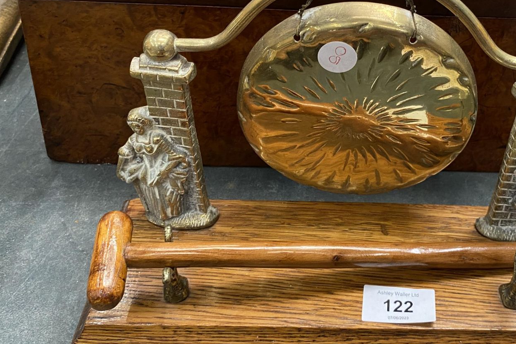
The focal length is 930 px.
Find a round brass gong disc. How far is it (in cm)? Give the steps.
Pixel: (357, 100)
Edge pixels: (238, 95), (475, 100)
Apparent size = sqrt((475 - 238)^2 + (100 - 95)^2) = 237 px
Physical size: about 14.3 cm
Depth = focal length * physical size / apparent size = 930 * 14.3 / 237 = 56.1 cm
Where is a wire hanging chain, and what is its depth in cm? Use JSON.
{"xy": [410, 2], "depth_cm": 52.6}
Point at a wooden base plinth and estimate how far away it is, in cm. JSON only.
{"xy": [336, 296], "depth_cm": 59.8}
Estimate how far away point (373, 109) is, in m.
0.566
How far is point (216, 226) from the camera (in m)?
0.628
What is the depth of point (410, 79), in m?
0.552
